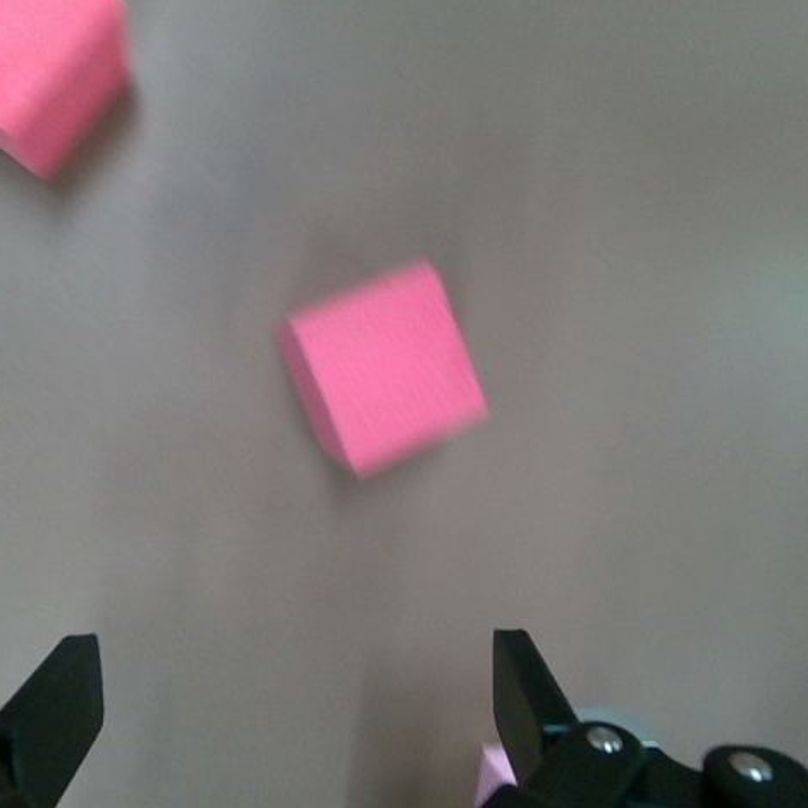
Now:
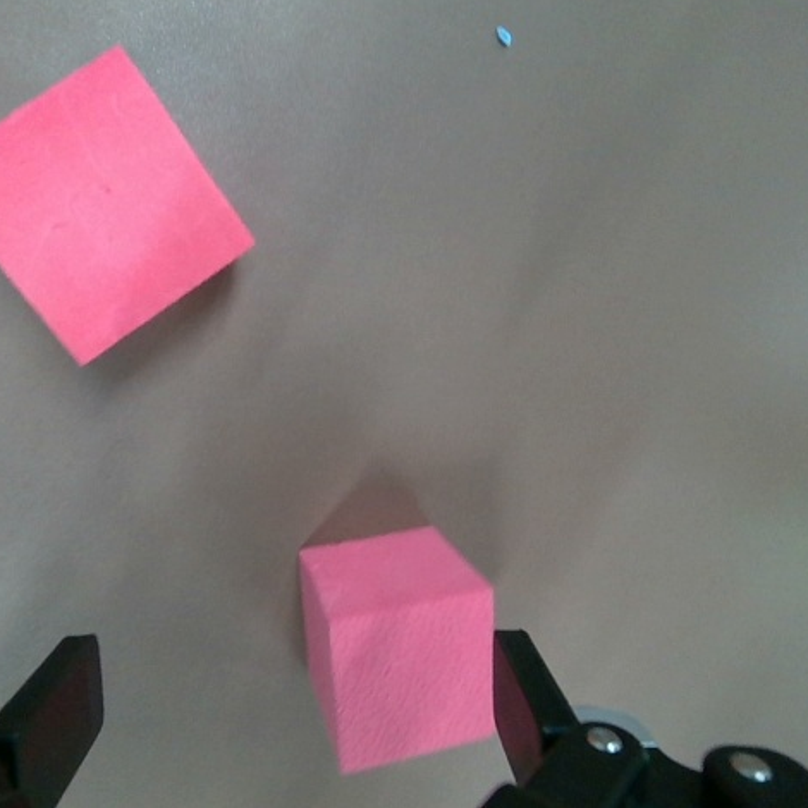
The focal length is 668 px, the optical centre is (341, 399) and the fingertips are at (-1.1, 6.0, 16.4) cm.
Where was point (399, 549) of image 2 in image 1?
[373, 292]
